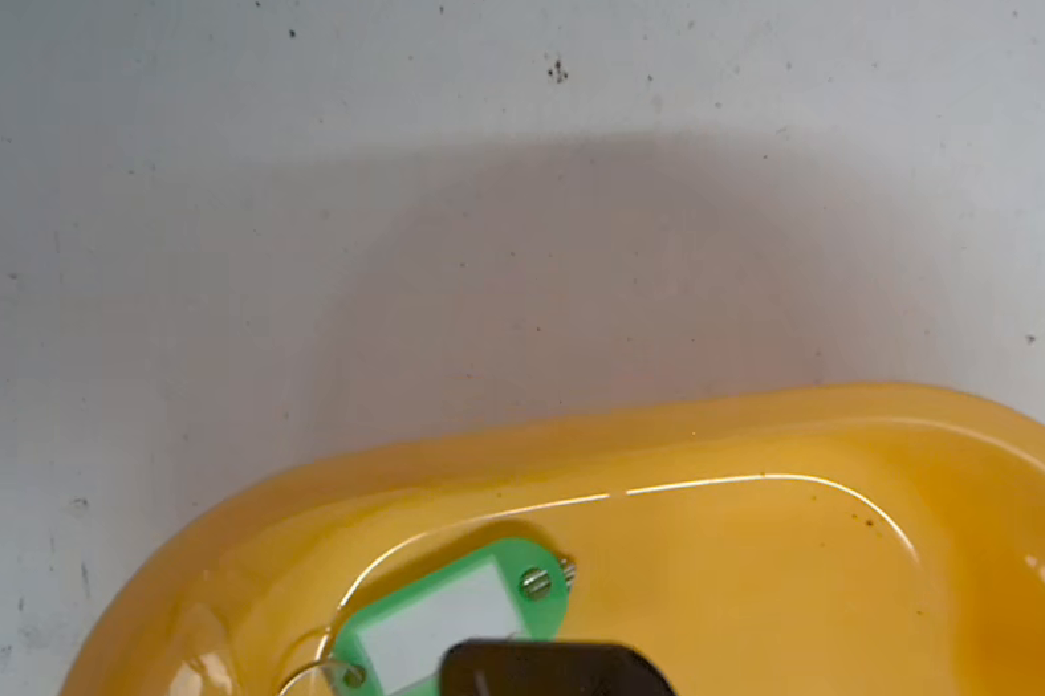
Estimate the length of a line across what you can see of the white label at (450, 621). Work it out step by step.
Physical span ≈ 3.1 cm
Endpoints: (367, 664), (510, 592)
Span in the image = √((510 - 367)² + (664 - 592)²) = 160 px
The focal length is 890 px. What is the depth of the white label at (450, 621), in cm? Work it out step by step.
Distance = focal length × physical span / span in the image = 890 × 3.1 / 160 = 17.2 cm
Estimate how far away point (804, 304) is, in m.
0.187
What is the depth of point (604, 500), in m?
0.183
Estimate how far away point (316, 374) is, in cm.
18.0
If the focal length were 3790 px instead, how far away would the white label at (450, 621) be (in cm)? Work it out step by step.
Distance = focal length × physical span / span in the image = 3790 × 3.1 / 160 = 73.4 cm
